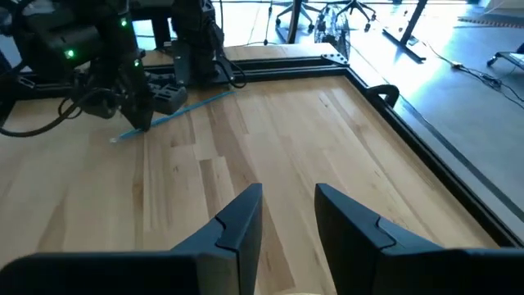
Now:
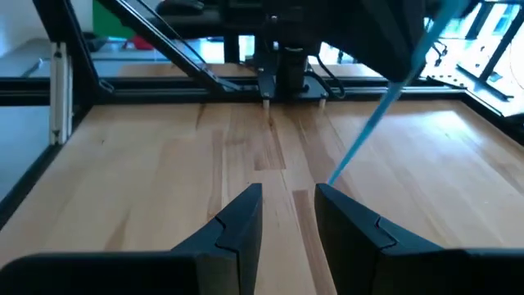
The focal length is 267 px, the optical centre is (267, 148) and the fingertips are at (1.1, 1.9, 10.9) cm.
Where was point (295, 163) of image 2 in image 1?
[205, 145]
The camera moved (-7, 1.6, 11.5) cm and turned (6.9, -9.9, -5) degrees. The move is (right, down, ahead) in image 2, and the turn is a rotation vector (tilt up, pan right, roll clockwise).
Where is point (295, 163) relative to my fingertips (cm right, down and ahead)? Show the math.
In image 1: (205, 145)
Lens distortion: small
Without the rotation = (205, 145) rotated by (-6.9, 9.9, 5) degrees = (251, 174)
Shift in x = 251 − 295 = -44 px
Pixels from centre = 251 − 267 = -16 px
Depth = (focal length × move right − pixels from centre × move ahead) / shift = (267 × (-7) − (-16) × 11.5) / (-44) = (-1869 − (-184)) / (-44) = -1685 / (-44) = 38.3 cm
Right of the camera = (x − centre x) × depth / focal length = (295 − 267) × 38.3 / 267 = 4.0 cm
Down from the camera = (y − centre y) × depth / focal length = (163 − 148) × 38.3 / 267 = 2.2 cm
Offset = (right, down, depth) − fingertips = (4.0, 2.2, 38.3) − (1.1, 1.9, 10.9) = (2.9, 0.3, 27.4) cm
If I closed now, would that point be between the fingertips? no
